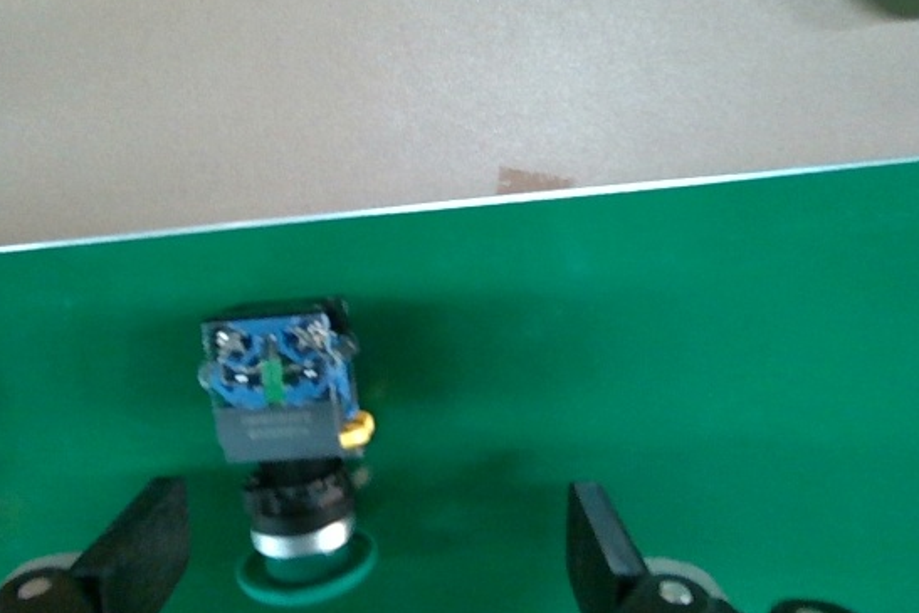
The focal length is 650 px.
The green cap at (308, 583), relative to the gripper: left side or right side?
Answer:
The green cap at (308, 583)? left.
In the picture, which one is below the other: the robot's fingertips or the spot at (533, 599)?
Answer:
The spot at (533, 599) appears below the robot's fingertips in the picture.
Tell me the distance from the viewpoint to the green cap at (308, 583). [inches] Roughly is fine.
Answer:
Somewhere near 8 inches.
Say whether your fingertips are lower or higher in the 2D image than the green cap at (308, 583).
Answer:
In the 2D image, the fingertips appear higher than the green cap at (308, 583).
